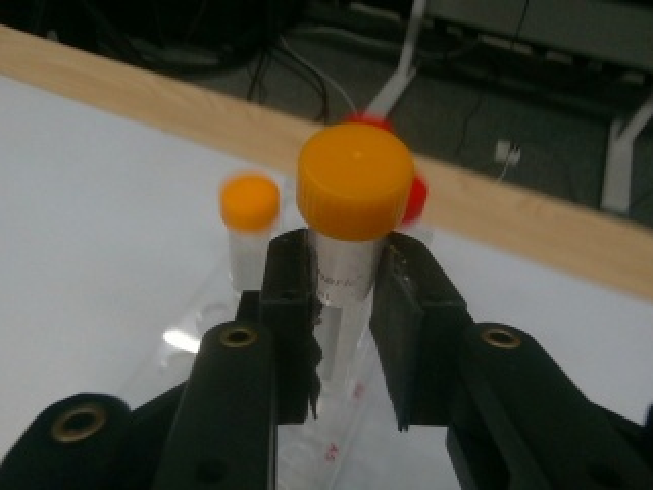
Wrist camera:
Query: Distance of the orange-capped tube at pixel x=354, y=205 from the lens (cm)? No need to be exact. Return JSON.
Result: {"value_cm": 6}
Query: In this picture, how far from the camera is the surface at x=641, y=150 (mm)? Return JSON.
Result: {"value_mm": 1496}
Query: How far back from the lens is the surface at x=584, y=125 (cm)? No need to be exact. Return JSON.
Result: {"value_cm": 156}
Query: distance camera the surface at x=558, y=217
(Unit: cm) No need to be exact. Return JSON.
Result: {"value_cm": 37}
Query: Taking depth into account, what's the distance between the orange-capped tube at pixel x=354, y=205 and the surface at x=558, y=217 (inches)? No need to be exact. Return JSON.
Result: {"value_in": 14}
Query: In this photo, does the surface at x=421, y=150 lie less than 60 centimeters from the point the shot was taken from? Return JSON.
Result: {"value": false}
